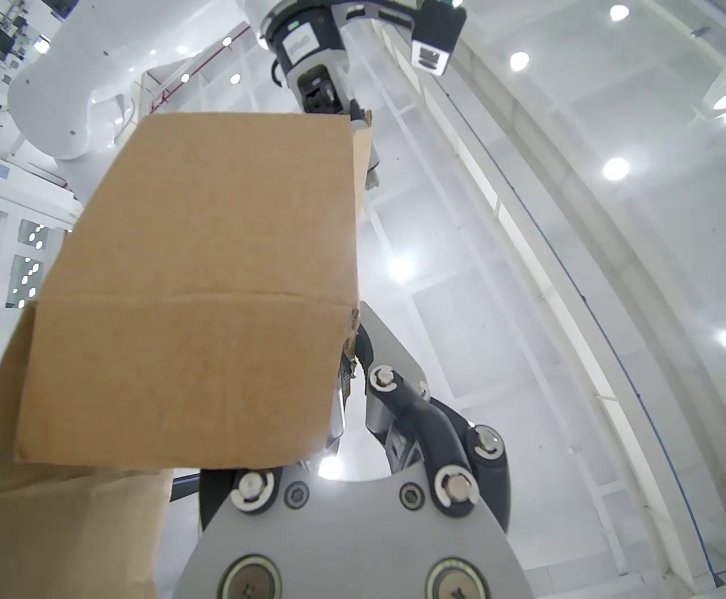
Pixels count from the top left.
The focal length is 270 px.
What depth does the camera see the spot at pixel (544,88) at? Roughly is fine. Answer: 11 ft
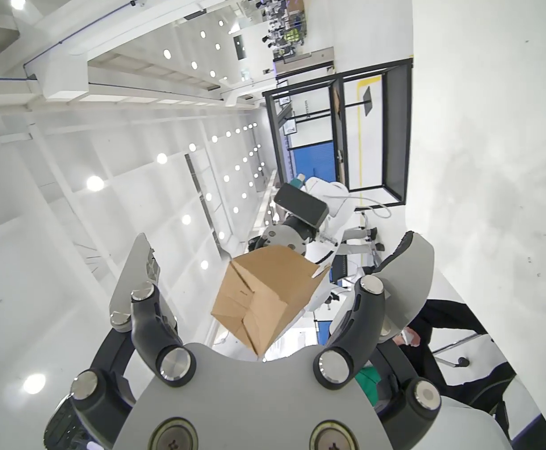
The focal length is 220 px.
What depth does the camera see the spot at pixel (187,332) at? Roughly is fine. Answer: 13 ft
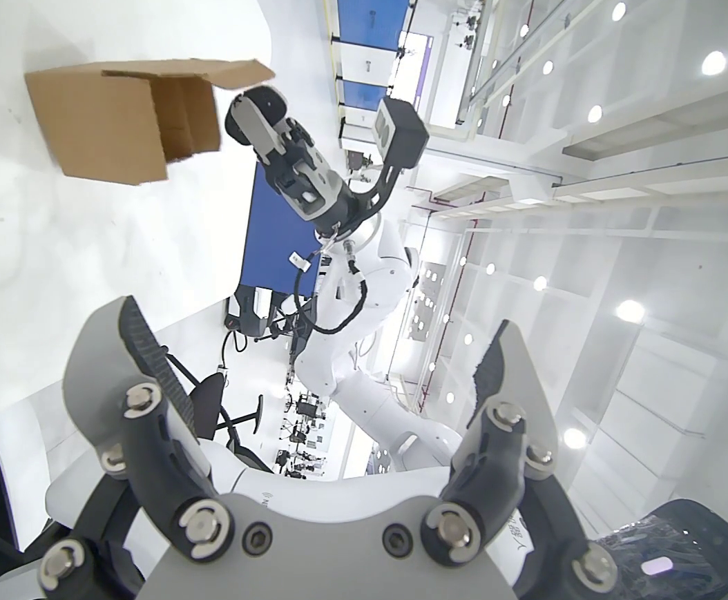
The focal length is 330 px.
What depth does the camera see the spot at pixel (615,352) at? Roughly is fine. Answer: 15 ft
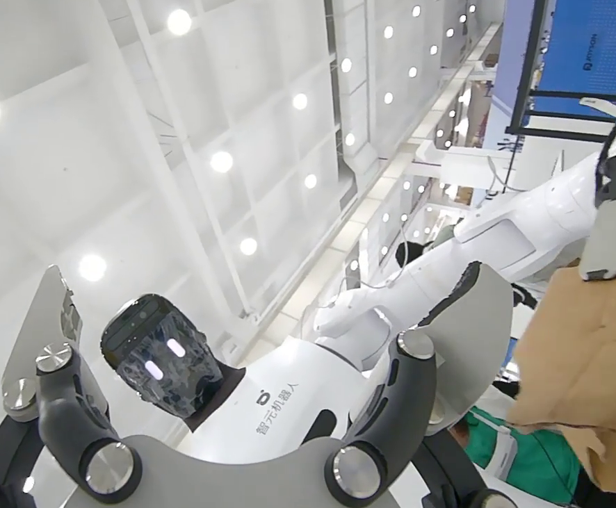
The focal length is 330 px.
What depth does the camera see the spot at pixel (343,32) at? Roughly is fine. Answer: 14 ft
